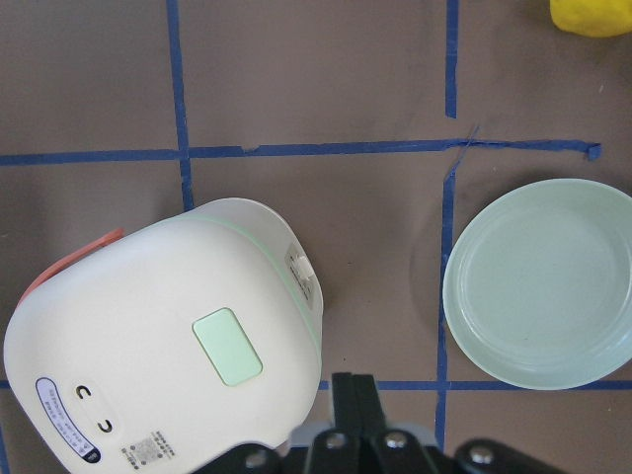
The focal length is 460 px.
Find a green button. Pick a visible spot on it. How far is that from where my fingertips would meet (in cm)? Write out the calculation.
Where the fingertips would meet: at (352, 405), depth ≈ 16.0 cm
Green button: at (220, 335), depth ≈ 26.0 cm
Forward = object depth - fingertip depth = 26.0 - 16.0 = 10.0 cm
Right of the fingertips ≈ -6.9 cm
Down from the fingertips ≈ -0.2 cm
Total distance = sqrt(forward^2 + right^2 + down^2) = sqrt(10.0^2 + (-6.9)^2 + (-0.2)^2) = 12.2 cm
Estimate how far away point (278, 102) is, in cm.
41.0
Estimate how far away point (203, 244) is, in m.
0.262
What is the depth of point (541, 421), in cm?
46.2
